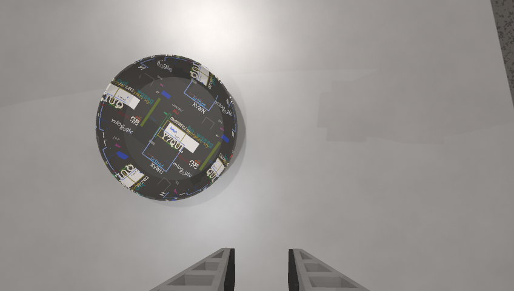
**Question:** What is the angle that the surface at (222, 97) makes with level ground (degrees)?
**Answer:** 50

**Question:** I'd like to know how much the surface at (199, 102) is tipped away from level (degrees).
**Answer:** 0

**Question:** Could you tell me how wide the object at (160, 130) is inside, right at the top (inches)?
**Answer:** 5

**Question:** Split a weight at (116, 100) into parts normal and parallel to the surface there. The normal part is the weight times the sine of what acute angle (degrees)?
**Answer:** 41

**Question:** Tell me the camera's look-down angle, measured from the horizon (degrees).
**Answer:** 85

